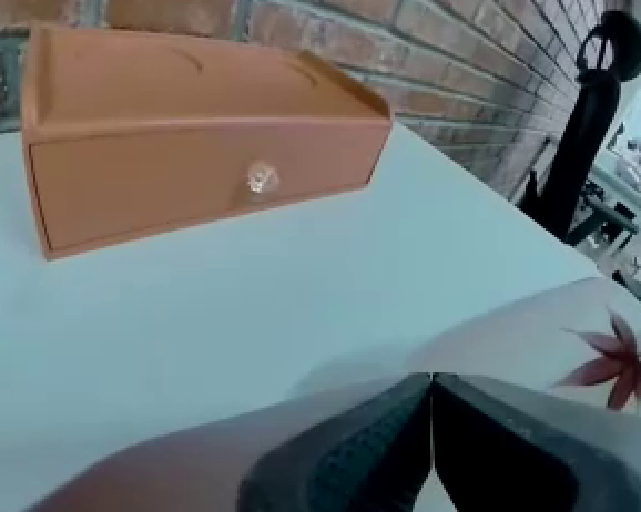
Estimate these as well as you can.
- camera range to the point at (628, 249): 2.104 m
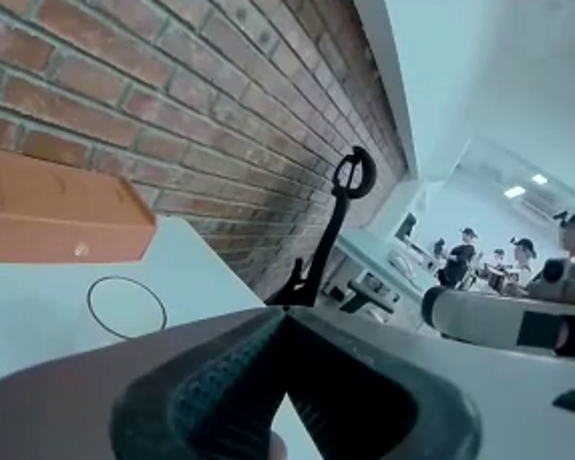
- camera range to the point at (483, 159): 4.088 m
